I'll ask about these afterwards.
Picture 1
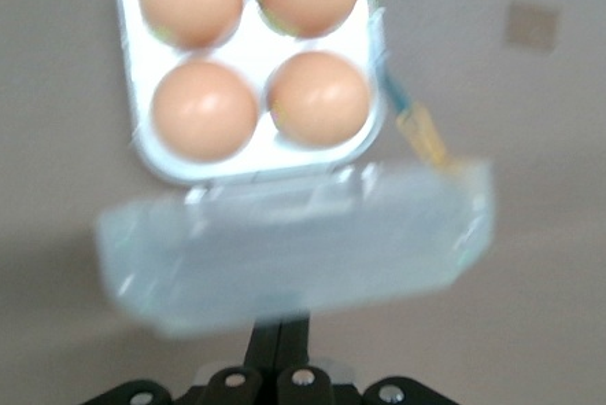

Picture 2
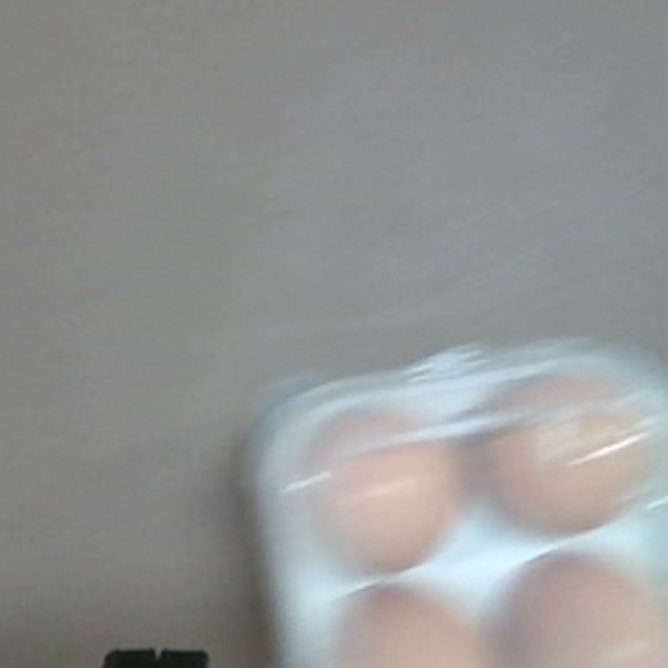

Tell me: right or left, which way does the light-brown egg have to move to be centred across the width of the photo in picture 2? left
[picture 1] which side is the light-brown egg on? left
